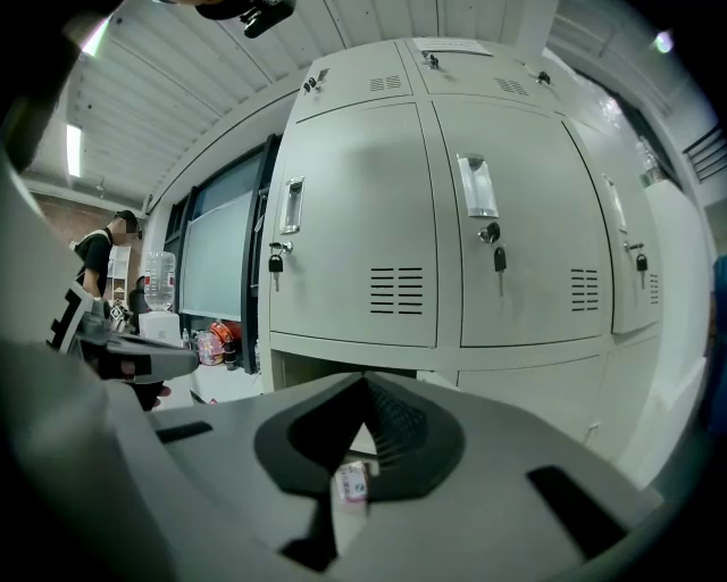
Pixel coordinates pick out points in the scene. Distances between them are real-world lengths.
The distance from the spot at x=268, y=385 to the spot at x=364, y=308 is 23.3cm.
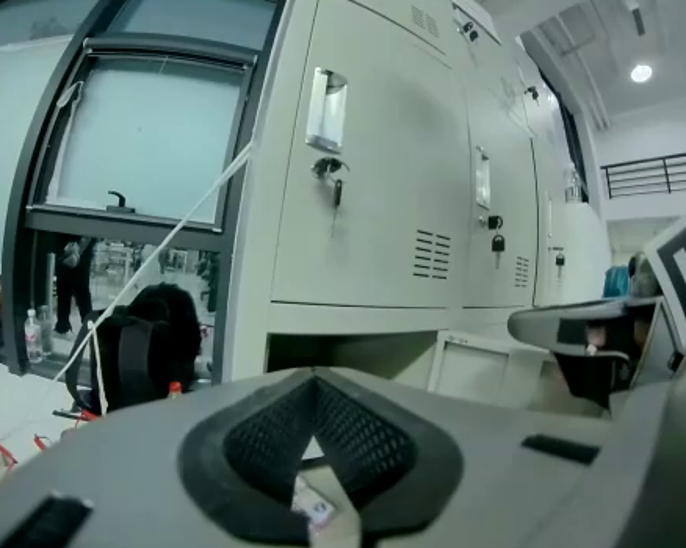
The distance from the spot at x=484, y=290 to the spot at x=519, y=260 is 14.5cm.
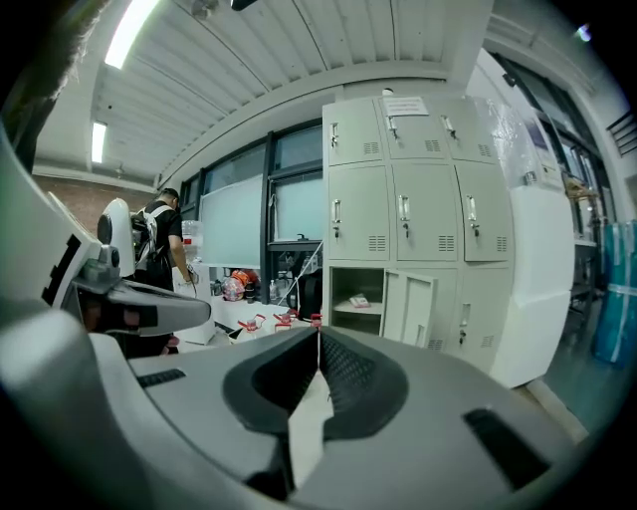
The distance from the spot at x=268, y=138 to the spot at x=379, y=124 is 166.7cm.
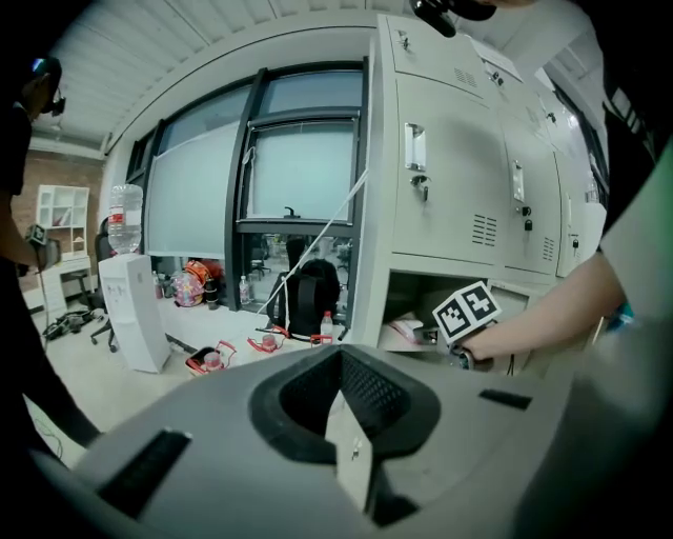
The distance from the spot at x=324, y=136 to the spot at x=350, y=259 is 88.9cm.
